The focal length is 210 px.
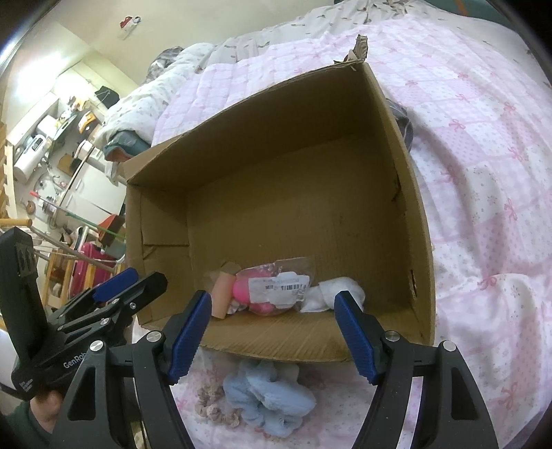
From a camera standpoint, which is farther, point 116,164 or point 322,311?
point 116,164

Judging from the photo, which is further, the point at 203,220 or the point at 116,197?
the point at 116,197

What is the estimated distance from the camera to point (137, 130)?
17.23 inches

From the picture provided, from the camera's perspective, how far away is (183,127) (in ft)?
1.568

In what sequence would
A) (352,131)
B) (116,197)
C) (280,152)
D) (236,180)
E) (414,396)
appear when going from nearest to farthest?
(414,396) < (352,131) < (280,152) < (236,180) < (116,197)

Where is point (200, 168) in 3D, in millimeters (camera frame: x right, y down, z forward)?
(-85, -82, 225)

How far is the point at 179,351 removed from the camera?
0.230 ft

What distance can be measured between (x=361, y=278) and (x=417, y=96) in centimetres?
28.2

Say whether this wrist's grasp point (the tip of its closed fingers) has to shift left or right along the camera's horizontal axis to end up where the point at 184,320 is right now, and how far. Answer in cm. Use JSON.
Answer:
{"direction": "left", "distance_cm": 4.2}

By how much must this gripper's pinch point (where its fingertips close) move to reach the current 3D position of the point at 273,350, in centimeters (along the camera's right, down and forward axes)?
(-0.2, 4.0, 0.3)

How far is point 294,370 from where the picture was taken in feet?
0.524

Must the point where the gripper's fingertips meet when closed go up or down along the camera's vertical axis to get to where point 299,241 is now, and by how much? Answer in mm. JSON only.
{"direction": "up", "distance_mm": 34}

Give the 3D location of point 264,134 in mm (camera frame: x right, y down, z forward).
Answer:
(-9, -96, 178)

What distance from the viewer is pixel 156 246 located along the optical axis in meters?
0.243

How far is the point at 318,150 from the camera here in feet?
0.677

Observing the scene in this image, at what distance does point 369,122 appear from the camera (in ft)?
0.530

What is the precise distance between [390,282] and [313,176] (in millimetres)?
128

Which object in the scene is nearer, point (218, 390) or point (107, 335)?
point (107, 335)

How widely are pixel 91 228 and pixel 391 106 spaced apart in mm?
2626

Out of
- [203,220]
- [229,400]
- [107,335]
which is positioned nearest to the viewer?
[107,335]

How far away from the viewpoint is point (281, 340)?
0.146m

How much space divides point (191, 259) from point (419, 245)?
0.913 ft

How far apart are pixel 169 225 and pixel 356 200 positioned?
235mm

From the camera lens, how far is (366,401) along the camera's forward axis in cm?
13.1

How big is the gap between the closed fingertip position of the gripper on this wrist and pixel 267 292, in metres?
0.064

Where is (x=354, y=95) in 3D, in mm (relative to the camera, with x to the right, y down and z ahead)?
(60, -108, 126)

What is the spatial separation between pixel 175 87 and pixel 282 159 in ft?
2.326
